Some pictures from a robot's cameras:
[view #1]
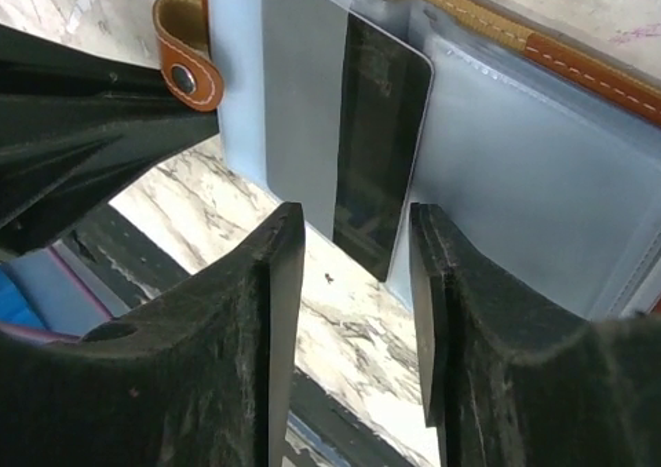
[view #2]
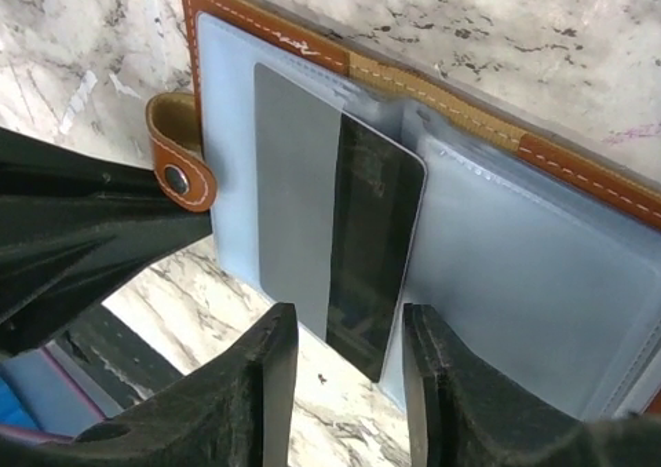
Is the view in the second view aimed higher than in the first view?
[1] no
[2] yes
2
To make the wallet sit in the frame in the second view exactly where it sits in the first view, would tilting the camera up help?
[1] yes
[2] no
2
